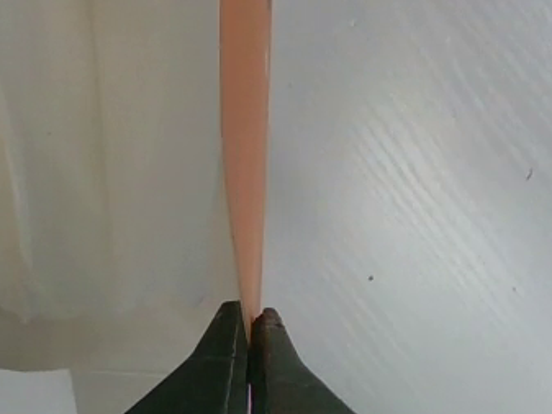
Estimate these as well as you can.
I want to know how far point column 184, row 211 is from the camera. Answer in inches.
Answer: 9 inches
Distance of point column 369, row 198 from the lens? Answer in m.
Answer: 0.24 metres
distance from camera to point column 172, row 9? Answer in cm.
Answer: 22 centimetres
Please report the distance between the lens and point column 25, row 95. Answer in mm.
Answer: 231 millimetres
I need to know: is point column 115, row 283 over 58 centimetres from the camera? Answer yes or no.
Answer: no
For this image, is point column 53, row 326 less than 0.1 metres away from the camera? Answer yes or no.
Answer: no
